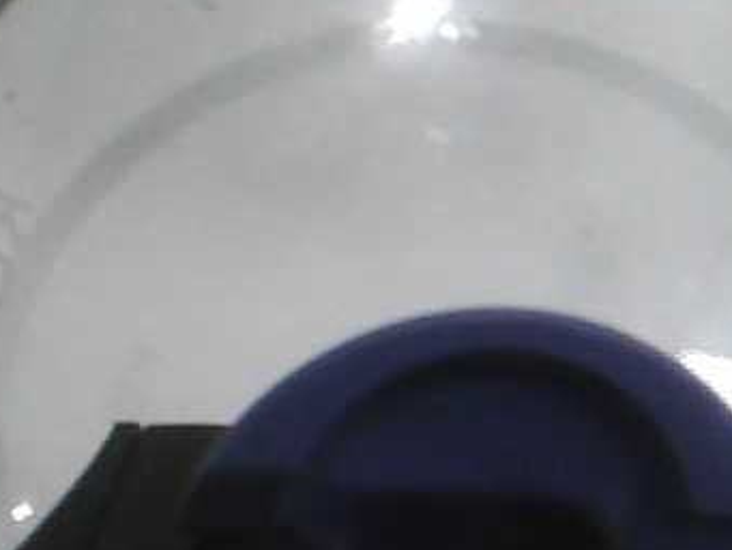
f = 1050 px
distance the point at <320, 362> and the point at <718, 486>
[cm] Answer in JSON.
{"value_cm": 3.6}
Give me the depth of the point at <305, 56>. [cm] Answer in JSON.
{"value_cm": 18.4}
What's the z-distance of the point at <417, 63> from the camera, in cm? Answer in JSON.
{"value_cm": 18.3}
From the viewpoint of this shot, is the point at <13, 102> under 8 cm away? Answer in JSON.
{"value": false}
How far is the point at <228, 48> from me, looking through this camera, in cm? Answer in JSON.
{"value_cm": 18.4}
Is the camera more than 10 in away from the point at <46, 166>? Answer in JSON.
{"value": false}
